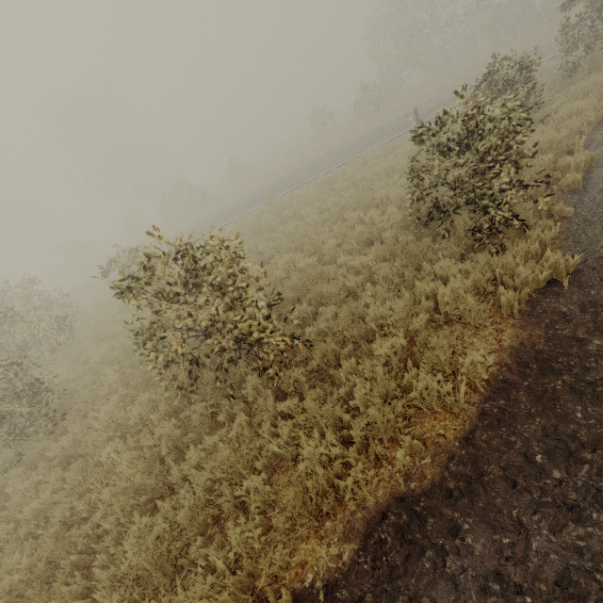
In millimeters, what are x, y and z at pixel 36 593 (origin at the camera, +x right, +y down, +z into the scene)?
(-3130, 3442, 3559)

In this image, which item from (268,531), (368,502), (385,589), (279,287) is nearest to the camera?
(385,589)

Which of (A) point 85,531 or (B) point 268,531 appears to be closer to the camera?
(B) point 268,531

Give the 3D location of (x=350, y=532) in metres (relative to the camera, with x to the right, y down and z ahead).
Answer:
(0.52, 2.42, 3.15)

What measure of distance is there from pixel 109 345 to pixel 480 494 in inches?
399

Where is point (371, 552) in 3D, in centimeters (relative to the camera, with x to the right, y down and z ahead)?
(69, 246, 295)

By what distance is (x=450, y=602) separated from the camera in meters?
2.49

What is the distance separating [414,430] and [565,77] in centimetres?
1426

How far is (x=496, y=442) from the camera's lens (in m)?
3.23

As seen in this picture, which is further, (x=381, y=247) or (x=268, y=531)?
(x=381, y=247)

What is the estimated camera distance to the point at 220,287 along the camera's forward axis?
4605 mm

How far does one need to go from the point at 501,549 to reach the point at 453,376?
6.11 ft

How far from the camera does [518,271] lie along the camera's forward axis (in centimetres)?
462

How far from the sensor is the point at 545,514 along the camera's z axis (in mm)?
2648

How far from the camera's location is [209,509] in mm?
3869

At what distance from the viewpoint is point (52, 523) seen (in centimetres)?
486

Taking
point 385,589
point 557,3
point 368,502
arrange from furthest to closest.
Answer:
point 557,3
point 368,502
point 385,589

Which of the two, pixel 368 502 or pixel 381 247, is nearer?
pixel 368 502

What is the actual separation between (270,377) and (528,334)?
3.63 metres

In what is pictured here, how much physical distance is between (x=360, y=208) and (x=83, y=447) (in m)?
9.13

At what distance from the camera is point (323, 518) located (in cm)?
337
